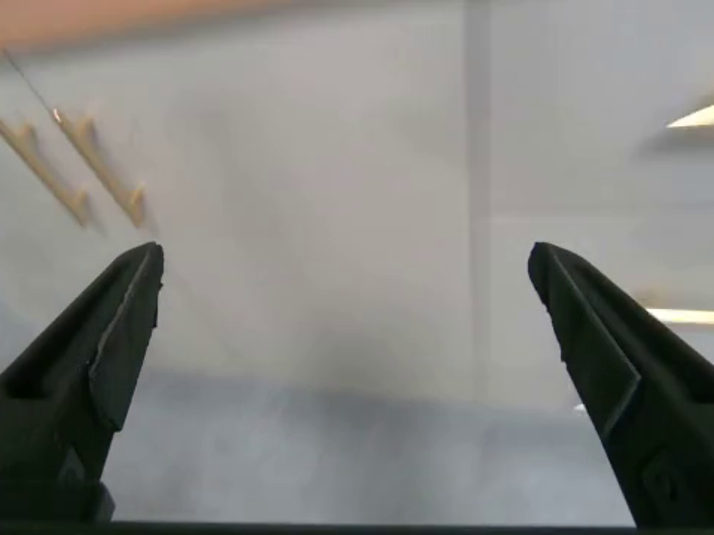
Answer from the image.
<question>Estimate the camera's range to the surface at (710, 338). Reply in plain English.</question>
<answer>The estimated depth of the surface at (710, 338) from the camera is 57 centimeters.</answer>
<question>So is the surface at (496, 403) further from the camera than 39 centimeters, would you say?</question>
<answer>Yes.</answer>
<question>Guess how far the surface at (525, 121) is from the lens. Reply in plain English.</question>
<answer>Looking through the camera, the surface at (525, 121) is about 40 centimeters away.</answer>
